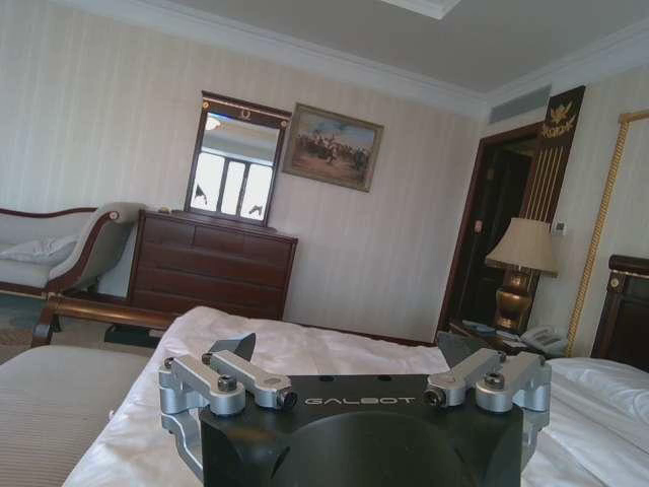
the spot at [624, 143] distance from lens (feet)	7
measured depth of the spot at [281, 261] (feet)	10
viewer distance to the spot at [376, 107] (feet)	12
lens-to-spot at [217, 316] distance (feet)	5
